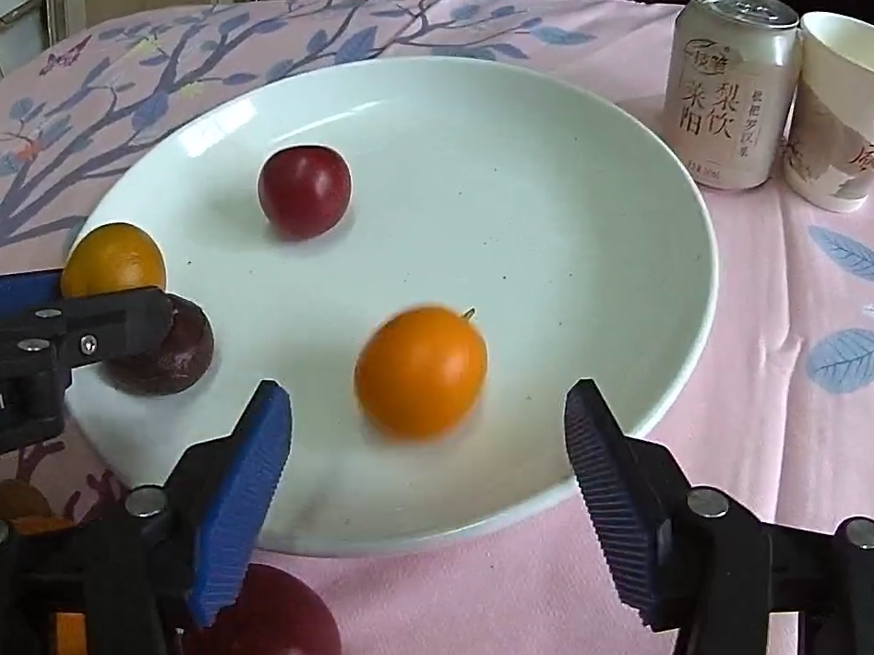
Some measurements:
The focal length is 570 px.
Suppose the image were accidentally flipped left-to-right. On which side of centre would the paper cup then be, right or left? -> Left.
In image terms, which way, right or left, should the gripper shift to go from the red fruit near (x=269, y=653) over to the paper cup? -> Right.
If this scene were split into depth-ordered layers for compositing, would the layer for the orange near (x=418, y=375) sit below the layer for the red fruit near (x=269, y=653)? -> Yes.
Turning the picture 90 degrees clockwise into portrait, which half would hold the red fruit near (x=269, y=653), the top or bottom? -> Top.
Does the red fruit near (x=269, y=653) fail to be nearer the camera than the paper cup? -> No.
